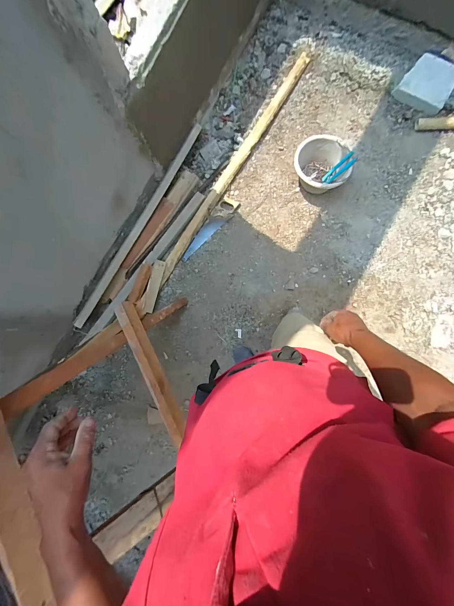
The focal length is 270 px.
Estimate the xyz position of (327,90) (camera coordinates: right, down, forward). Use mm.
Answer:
(550, -1160, 1502)

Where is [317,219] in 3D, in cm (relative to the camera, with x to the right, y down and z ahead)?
(46.2, -42.6, 140.5)

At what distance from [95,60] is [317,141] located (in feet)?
3.38

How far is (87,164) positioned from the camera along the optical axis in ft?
2.99

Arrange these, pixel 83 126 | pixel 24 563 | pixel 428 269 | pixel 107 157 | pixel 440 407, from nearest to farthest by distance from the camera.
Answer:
pixel 440 407, pixel 24 563, pixel 83 126, pixel 107 157, pixel 428 269

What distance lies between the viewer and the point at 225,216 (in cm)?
145.0

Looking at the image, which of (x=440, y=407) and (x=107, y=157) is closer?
(x=440, y=407)

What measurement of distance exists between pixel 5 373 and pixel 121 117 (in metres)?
1.03

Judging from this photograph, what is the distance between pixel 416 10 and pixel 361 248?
1206 mm

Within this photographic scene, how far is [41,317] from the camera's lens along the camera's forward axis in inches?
42.49

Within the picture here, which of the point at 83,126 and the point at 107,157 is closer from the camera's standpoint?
the point at 83,126

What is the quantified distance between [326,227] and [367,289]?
37.2cm

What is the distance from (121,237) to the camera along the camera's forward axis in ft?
4.39

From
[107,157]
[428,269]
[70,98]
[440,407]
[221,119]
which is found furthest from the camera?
[221,119]

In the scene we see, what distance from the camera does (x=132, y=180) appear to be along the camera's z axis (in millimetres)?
1176

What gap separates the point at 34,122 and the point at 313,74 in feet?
4.91

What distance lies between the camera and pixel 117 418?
1.44 meters

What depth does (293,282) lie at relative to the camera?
1.37m

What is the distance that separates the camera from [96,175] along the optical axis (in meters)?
0.98

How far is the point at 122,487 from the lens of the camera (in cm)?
144.7

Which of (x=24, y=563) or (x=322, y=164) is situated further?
(x=322, y=164)

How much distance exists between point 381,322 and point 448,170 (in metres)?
0.87

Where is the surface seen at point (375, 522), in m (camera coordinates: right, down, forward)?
(0.084, 0.123, 0.155)
